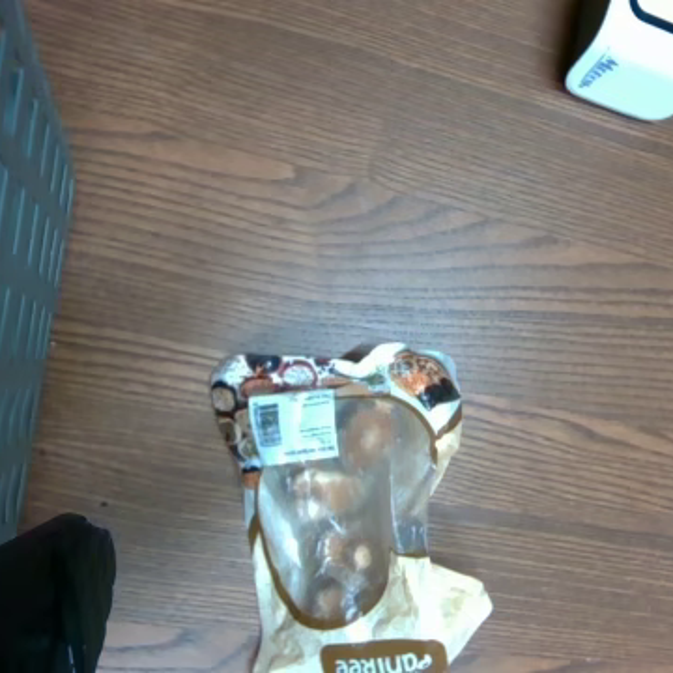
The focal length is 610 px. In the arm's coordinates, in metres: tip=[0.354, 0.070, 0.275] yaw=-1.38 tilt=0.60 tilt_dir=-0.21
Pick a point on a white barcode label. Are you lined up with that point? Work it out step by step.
White barcode label: at (292, 417)
Going straight down, the gripper lands at: (273, 438)
Gap right in the image ≈ 0.009 m
Gap up in the image ≈ 0.011 m
Image right, in the arm's axes = (cos(yaw), sin(yaw)) = (cos(-1.38), sin(-1.38)) = (0.190, -0.982)
Image up, in the arm's axes = (-sin(yaw), cos(yaw)) = (0.982, 0.190)
Move = gap right · image right + gap up · image up = 0.009 · (0.190, -0.982) + 0.011 · (0.982, 0.190) = (0.013, -0.007) m
New position = tip + move = (0.354, 0.070) + (0.013, -0.007) = (0.367, 0.063) m
Length of the move = √(0.013² + (-0.007)²) = 0.015 m
Lined up (within 0.02 m)? 0.015 < 0.02, so yes
